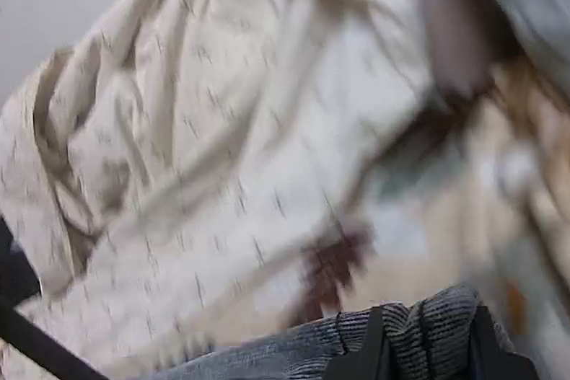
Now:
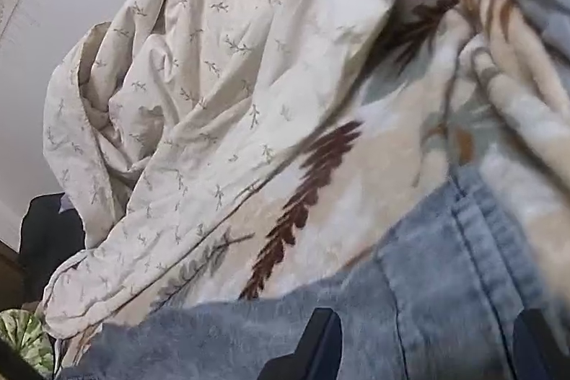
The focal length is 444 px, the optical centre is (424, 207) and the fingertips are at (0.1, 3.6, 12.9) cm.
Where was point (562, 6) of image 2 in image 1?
out of view
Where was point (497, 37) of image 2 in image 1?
[565, 177]
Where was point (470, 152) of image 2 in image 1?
[522, 315]
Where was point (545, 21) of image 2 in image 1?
out of view
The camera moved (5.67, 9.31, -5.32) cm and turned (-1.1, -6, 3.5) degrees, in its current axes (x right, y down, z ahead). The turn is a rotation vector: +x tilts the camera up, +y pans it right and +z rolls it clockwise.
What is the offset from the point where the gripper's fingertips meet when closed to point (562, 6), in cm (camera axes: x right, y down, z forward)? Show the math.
Same point in image 1: out of view, so can't triangulate
Depth by eye ≈ 22.1 cm
Right of the camera ≈ 7.7 cm
Down from the camera ≈ -11.2 cm
Offset = (right, down, depth) - fingertips = (7.7, -11.2, 22.1) - (0.1, 3.6, 12.9) = (7.6, -14.8, 9.2) cm
Would the fingertips close on that exact spot? no
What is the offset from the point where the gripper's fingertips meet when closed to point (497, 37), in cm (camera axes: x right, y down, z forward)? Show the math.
Same point in image 1: (565, 177)
Lens distortion: too large to triangulate
Depth by eye ≈ 29.6 cm
Right of the camera ≈ 5.2 cm
Down from the camera ≈ -12.0 cm
Offset = (right, down, depth) - fingertips = (5.2, -12.0, 29.6) - (0.1, 3.6, 12.9) = (5.1, -15.6, 16.7) cm
Would the fingertips close on that exact spot? no
